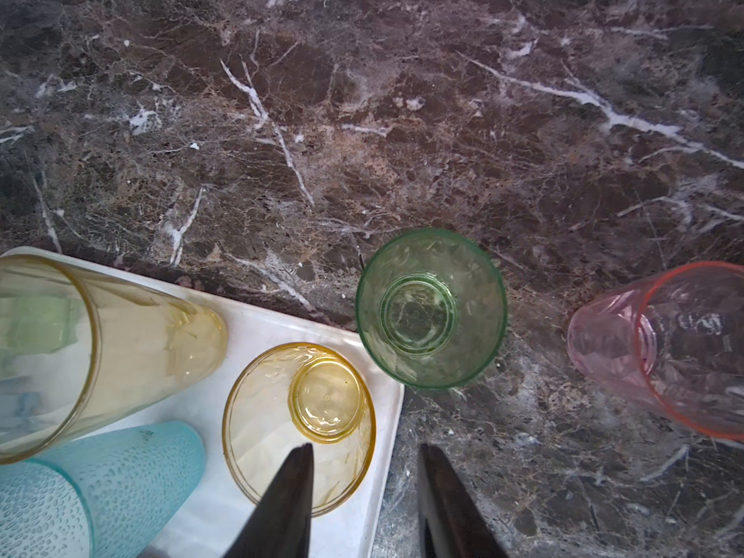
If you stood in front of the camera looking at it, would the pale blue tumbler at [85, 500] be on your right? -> yes
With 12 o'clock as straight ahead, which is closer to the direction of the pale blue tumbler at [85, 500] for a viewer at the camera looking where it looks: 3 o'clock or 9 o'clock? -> 9 o'clock
